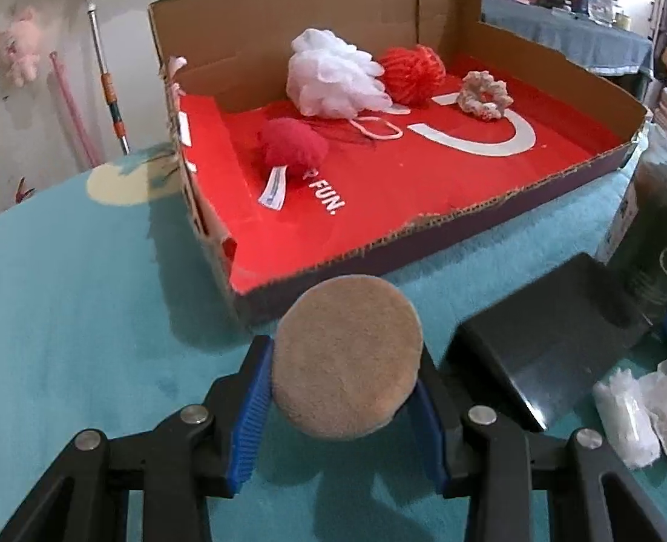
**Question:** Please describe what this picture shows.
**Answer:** A black gripper with blue pads holds a round brown object above a teal cloth, in front of an open container with a red interior holding yarn-like bundles and a scrunchie, with a black object to the right.

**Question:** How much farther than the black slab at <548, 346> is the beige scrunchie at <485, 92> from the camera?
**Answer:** My estimate is 0.214 metres.

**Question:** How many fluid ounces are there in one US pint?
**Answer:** 16 US fluid ounces

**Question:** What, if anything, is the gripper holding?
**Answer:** The gripper is holding a round, flat-faced brown object between its jaws.

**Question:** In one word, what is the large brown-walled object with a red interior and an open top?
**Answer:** Box

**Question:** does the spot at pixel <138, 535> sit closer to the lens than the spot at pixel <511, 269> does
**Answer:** yes

